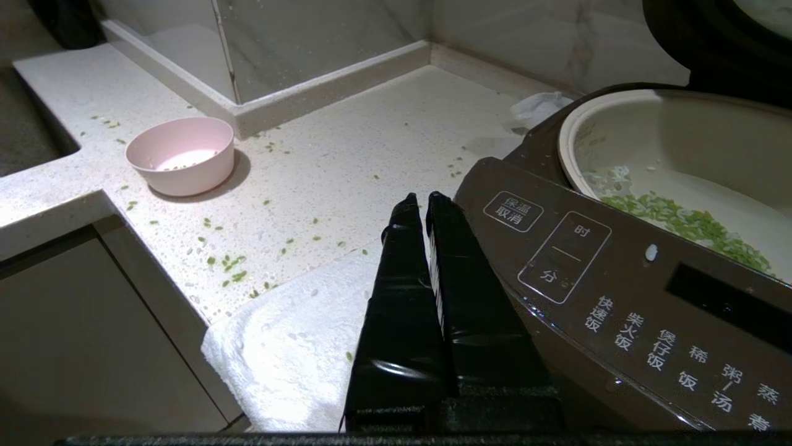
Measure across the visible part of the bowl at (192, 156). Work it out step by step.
Physical span ≈ 12.2 cm
Opposite edges: (126, 156), (233, 156)
Span in pixels = 233 − 126 = 107 px
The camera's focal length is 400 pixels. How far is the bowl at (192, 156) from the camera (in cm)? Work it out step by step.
Distance = focal length × physical span ÷ span in pixels = 400 × 12.2 ÷ 107 = 45.6 cm
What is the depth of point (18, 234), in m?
0.44
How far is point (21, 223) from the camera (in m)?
0.43
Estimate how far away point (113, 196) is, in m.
0.44
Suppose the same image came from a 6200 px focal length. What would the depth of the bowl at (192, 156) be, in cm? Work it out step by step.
Distance = focal length × physical span ÷ span in pixels = 6200 × 12.2 ÷ 107 = 706.9 cm
